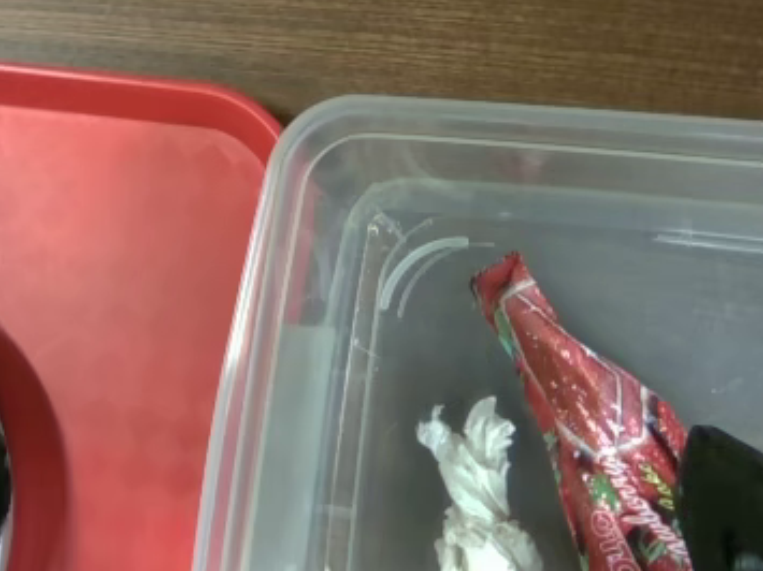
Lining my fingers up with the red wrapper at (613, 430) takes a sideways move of 3.3 inches to the right.
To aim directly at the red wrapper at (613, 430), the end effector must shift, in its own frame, down.
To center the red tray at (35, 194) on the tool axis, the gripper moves 4.8 inches to the left and 1.5 inches down.
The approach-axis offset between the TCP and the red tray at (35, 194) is 6.9 inches.
